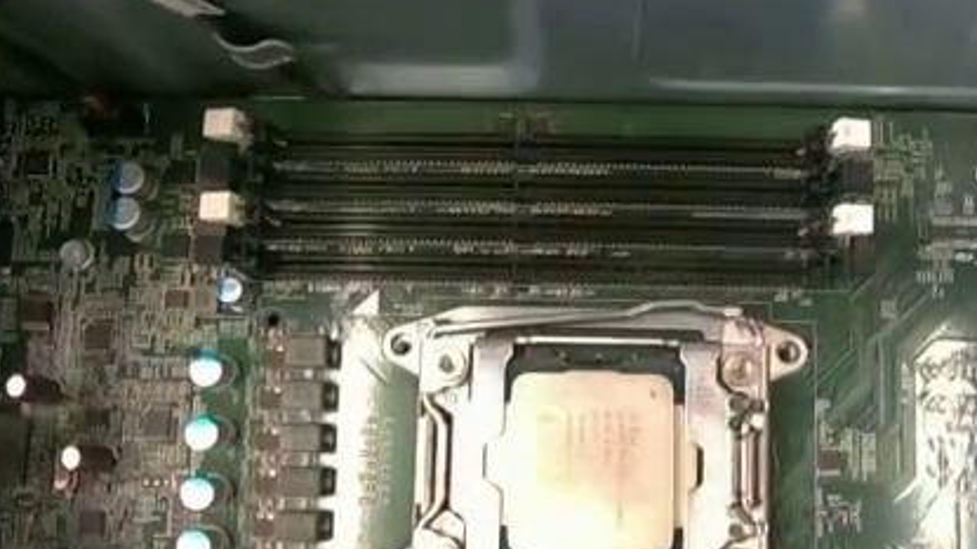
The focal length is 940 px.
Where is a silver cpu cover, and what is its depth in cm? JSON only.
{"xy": [594, 441], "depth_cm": 21.8}
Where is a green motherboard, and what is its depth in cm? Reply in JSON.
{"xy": [975, 484], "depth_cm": 22.6}
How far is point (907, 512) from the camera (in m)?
0.225
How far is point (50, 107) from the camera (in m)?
0.235
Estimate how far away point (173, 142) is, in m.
0.234
